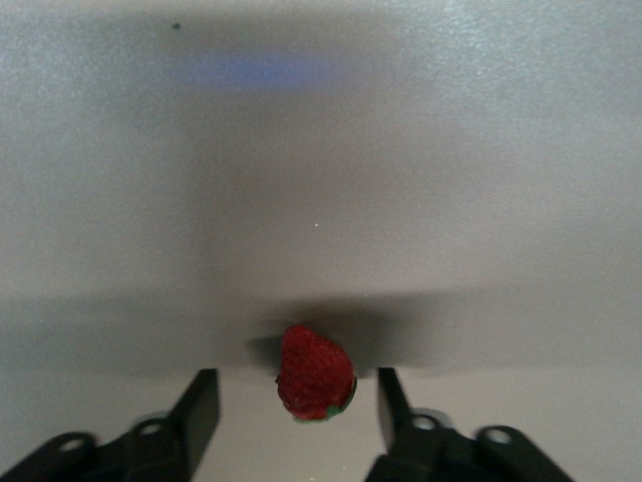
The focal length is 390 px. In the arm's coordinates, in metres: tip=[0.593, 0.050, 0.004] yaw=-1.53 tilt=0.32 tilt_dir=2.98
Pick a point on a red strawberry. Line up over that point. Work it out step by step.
Red strawberry: at (317, 381)
Spot straight below the gripper: (297, 384)
Gap right in the image ≈ 0.010 m
Gap up in the image ≈ 0.017 m
Image right, in the arm's axes = (cos(yaw), sin(yaw)) = (cos(-1.53), sin(-1.53)) = (0.041, -0.999)
Image up, in the arm's axes = (-sin(yaw), cos(yaw)) = (0.999, 0.041)
Move = gap right · image right + gap up · image up = 0.010 · (0.041, -0.999) + 0.017 · (0.999, 0.041) = (0.017, -0.009) m
Goal = tip + move = (0.593, 0.050) + (0.017, -0.009) = (0.610, 0.041) m
Length of the move = √(0.017² + (-0.009)²) = 0.019 m
Lined up to begin with (within 0.02 m)? 0.019 < 0.02, so yes
